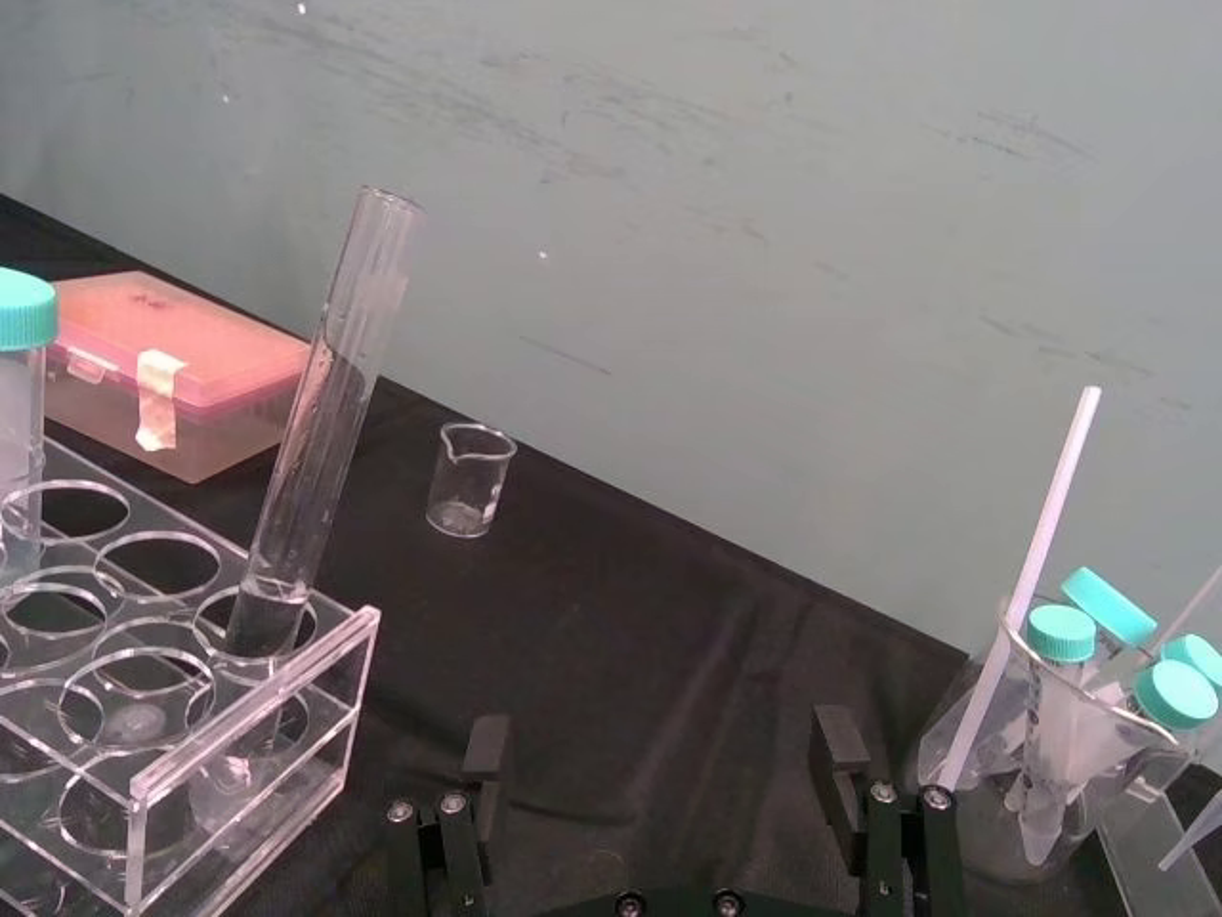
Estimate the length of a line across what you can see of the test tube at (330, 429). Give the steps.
Physical size ≈ 1.5 cm
Endpoints: (291, 417), (356, 437)
Size in the image = √((356 − 291)² + (437 − 417)²) = 68 px
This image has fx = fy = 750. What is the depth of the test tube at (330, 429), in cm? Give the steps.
Distance from the camera = focal length × physical size ÷ size in the image = 750 × 1.5 ÷ 68 = 16.5 cm
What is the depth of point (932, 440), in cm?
68.9
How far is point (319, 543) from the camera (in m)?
0.181
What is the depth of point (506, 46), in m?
0.698
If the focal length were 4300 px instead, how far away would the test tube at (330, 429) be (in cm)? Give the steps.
Distance from the camera = focal length × physical size ÷ size in the image = 4300 × 1.5 ÷ 68 = 94.9 cm
